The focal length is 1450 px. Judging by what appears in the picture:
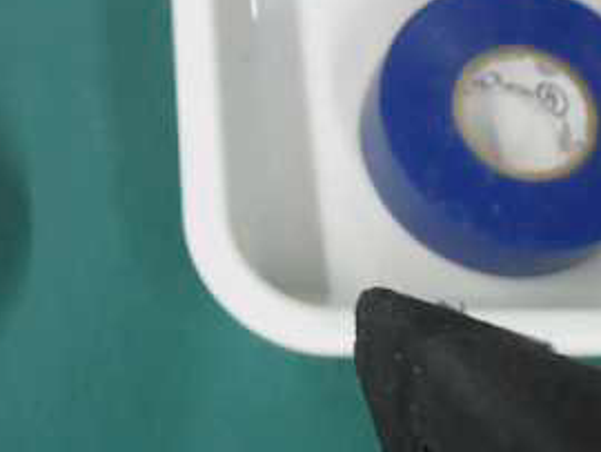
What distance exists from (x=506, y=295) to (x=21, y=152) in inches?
4.90

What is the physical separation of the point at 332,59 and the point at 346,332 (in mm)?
99

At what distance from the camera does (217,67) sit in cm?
32.8

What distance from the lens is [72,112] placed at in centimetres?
36.1

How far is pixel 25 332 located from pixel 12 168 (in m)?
0.043

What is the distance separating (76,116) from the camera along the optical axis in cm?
36.0

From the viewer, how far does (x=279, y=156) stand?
14.43 inches

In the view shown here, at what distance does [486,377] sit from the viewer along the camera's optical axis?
0.395 ft

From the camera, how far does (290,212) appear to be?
0.361m

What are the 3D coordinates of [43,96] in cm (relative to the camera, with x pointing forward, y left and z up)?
(36.1, 6.4, 3.3)

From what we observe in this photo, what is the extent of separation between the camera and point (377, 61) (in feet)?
1.262

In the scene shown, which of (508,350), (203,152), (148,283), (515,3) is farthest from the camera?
(515,3)

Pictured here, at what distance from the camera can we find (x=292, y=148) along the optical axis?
0.368 metres

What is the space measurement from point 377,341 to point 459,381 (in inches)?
1.00

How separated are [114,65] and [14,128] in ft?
0.104

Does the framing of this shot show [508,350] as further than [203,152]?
No

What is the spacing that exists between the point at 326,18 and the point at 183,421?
117 mm

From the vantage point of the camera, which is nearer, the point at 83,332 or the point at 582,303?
the point at 83,332

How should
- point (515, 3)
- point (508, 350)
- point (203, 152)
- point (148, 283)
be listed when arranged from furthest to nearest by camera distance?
point (515, 3) → point (148, 283) → point (203, 152) → point (508, 350)

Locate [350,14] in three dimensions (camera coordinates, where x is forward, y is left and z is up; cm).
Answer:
(38.8, -1.3, 5.6)

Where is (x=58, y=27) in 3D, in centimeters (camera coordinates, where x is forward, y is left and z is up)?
(37.0, 6.2, 5.1)

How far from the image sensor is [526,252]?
1.151ft
